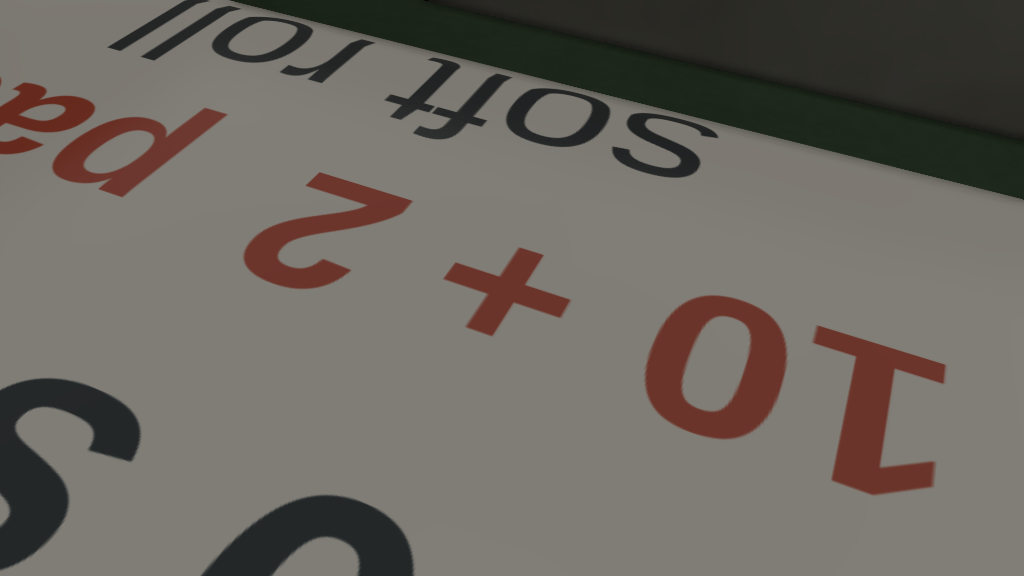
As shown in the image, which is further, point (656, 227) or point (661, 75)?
point (661, 75)

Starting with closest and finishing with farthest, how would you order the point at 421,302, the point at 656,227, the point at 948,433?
the point at 948,433
the point at 421,302
the point at 656,227

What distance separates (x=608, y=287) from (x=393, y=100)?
0.174 meters

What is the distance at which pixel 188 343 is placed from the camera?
32.2cm

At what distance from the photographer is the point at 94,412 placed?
11.71 inches

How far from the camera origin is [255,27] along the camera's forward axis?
1.650 feet

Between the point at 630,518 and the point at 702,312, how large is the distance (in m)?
0.101

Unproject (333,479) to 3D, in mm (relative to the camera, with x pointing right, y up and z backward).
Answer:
(-59, -63, -280)

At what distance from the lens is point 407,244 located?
0.366 m

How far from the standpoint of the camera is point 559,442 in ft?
0.963

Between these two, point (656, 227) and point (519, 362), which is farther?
point (656, 227)

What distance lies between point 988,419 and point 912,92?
2617mm

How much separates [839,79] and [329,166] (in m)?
2.603

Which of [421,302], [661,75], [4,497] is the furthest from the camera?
[661,75]

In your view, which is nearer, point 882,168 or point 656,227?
point 656,227

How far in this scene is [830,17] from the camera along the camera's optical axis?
2.568 meters

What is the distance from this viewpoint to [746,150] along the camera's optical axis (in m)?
0.425

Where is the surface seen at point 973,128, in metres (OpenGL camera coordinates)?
(1.417, 0.490, -2.603)

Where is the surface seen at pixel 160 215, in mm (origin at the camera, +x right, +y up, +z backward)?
(-156, 32, -376)

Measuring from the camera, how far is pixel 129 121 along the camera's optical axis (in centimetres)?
42.8

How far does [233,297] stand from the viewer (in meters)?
0.340

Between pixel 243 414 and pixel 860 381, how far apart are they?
226mm

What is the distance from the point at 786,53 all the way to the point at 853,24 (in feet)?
0.708
